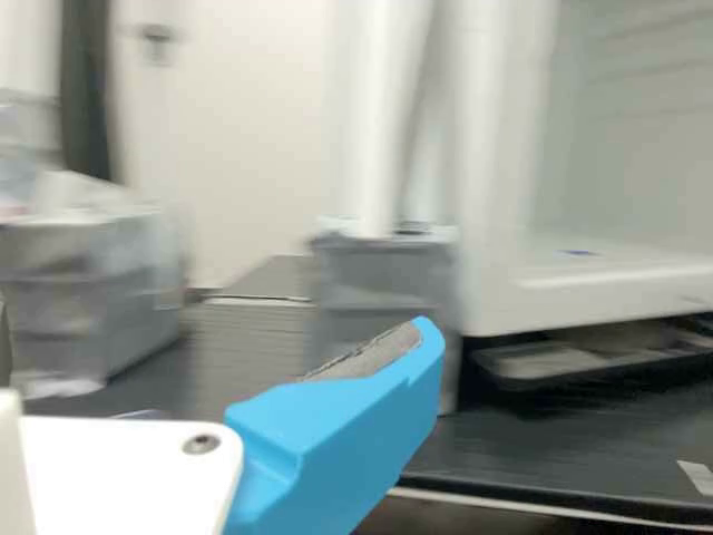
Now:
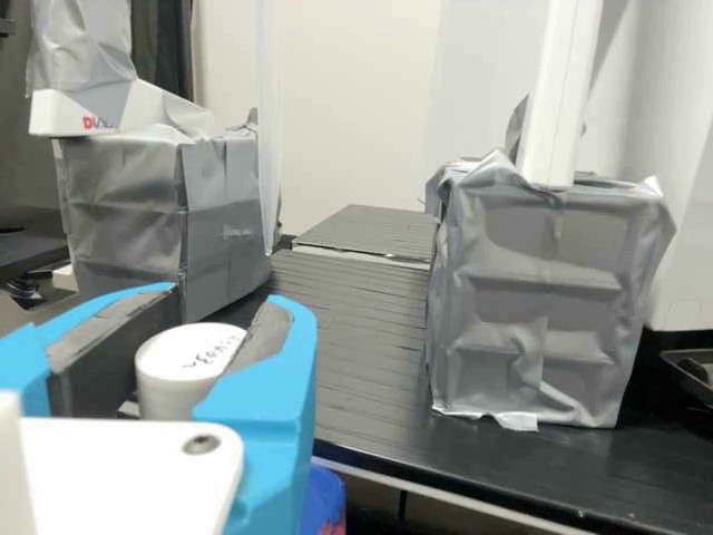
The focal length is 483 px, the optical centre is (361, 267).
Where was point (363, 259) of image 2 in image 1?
[270, 304]
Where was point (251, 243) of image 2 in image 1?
[164, 300]
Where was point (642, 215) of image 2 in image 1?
[437, 256]
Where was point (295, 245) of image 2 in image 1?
[209, 298]
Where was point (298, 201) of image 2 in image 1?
[220, 256]
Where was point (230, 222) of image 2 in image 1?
[140, 284]
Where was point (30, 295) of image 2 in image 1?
out of view
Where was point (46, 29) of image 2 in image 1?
out of view
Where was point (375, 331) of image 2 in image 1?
[276, 363]
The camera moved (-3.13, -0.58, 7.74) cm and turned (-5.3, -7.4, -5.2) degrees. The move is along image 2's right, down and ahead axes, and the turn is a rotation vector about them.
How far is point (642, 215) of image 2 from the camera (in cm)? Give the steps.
Match in image 1: (437, 256)
Lens distortion: small
With the camera's turn undone = (437, 256) rotated by (5.3, 7.4, 5.2) degrees = (506, 220)
Shift in x = 506 - 642 = -136 px
Pixels from centre = 506 - 361 = 145 px
Depth = (focal length * move right - pixels from centre * move ahead) / shift = (483 * (-3.13) - 145 * 7.74) / (-136) = (-1511.79 - 1122.3) / (-136) = -2634.09 / (-136) = 19.4 cm
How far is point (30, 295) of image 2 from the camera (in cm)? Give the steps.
Match in image 1: out of view, so can't triangulate
Estimated depth ≈ 36.3 cm
